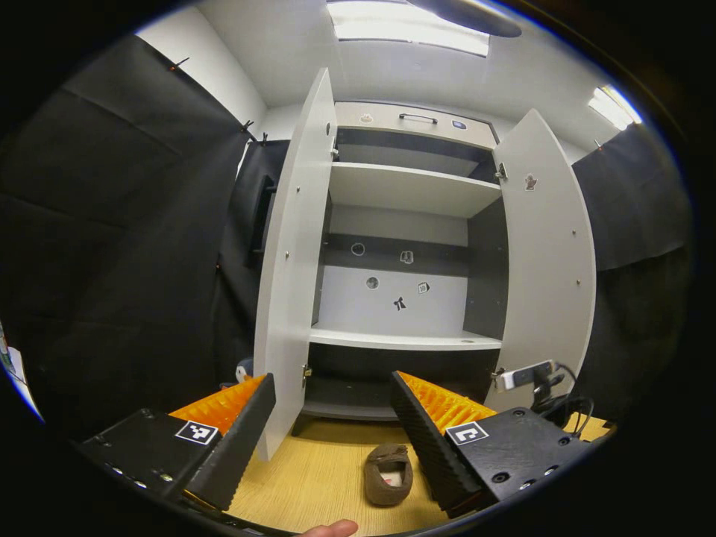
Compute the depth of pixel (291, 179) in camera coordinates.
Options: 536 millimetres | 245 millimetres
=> 245 millimetres
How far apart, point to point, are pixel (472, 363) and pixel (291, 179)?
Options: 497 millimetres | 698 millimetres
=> 698 millimetres
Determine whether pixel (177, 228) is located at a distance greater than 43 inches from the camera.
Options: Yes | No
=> No
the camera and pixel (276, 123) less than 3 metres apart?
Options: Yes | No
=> Yes
